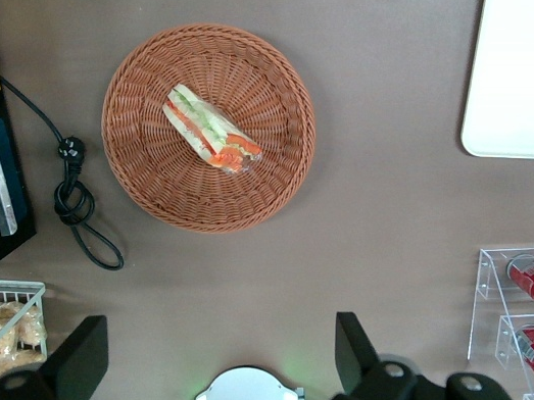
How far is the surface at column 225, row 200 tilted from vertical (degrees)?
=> 56 degrees.
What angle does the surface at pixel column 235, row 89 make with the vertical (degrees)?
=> 88 degrees.
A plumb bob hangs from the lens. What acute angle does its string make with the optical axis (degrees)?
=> 19 degrees.
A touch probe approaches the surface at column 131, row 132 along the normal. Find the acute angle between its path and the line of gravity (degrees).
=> 49 degrees.
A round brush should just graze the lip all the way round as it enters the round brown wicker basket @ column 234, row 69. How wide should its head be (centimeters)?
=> 27.4 cm.
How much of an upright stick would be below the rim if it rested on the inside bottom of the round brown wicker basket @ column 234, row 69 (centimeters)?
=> 4.8 cm.
